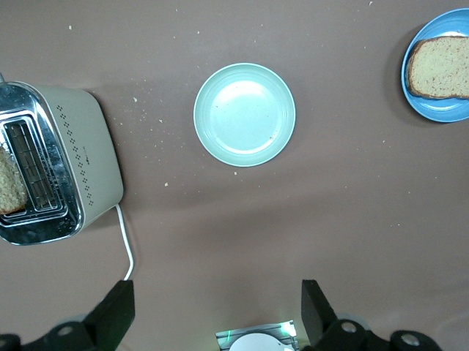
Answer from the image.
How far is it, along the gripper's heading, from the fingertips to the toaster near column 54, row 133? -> 26.0 cm
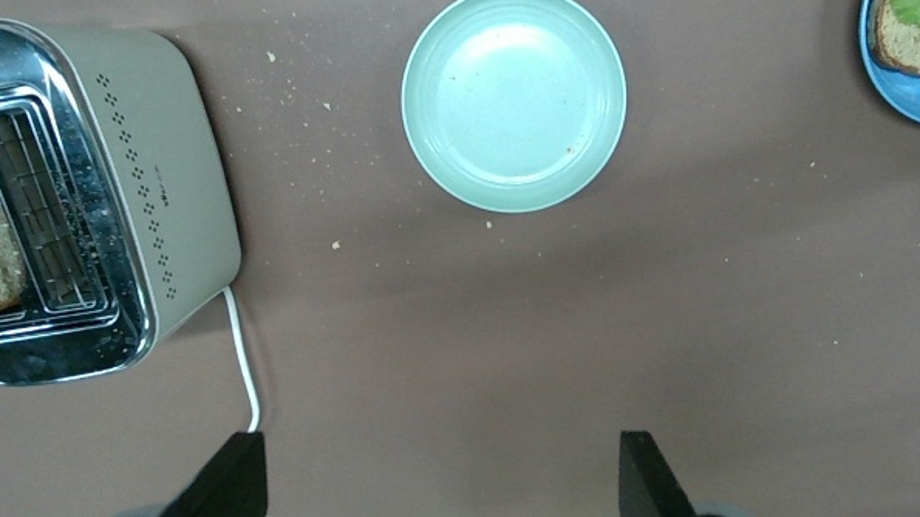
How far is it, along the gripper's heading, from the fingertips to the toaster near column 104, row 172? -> 23.4 cm
